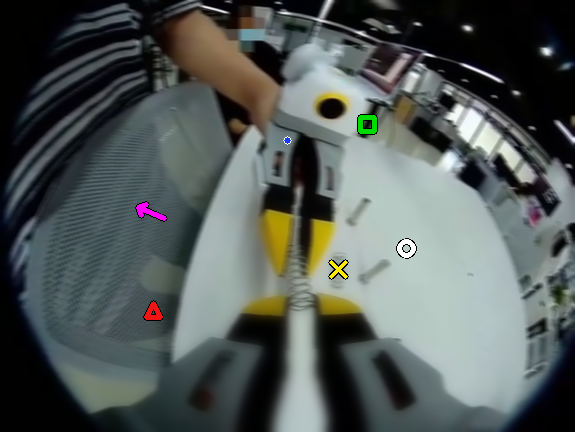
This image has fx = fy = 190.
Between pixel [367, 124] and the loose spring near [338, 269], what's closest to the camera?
The loose spring near [338, 269].
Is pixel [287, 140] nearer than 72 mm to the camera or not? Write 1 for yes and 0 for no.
0
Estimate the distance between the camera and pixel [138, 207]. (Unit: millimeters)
183 mm.
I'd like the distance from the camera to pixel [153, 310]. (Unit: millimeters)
165 mm.
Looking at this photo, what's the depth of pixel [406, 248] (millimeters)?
310 mm.
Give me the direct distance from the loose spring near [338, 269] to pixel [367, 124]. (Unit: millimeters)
775 mm.
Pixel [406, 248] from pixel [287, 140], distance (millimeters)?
293 mm.
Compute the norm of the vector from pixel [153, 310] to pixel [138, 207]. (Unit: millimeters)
133 mm.
